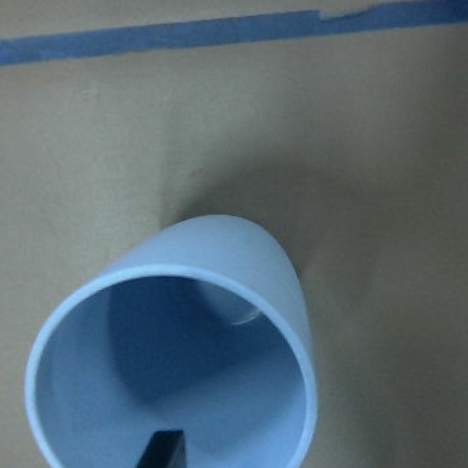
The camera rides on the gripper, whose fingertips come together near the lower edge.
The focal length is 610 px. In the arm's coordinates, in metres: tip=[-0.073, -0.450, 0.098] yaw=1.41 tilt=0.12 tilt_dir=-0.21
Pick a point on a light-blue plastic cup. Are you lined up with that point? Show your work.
Light-blue plastic cup: at (186, 338)
Where the gripper would land: (336, 304)
Error right in the image ≈ -0.063 m
Error up in the image ≈ -0.007 m
Image right, in the arm's axes = (cos(yaw), sin(yaw)) = (cos(1.41), sin(1.41)) = (0.160, 0.987)
Image up, in the arm's axes = (-sin(yaw), cos(yaw)) = (-0.987, 0.160)
Move = error right × image right + error up × image up = -0.063 × (0.160, 0.987) + (-0.007) × (-0.987, 0.160) = (-0.003, -0.063) m
Goal = tip + move = (-0.073, -0.450) + (-0.003, -0.063) = (-0.076, -0.513) m
Length of the move = √((-0.003)² + (-0.063)²) = 0.063 m
Lined up (within 0.02 m)? 0.063 ≥ 0.02, so no
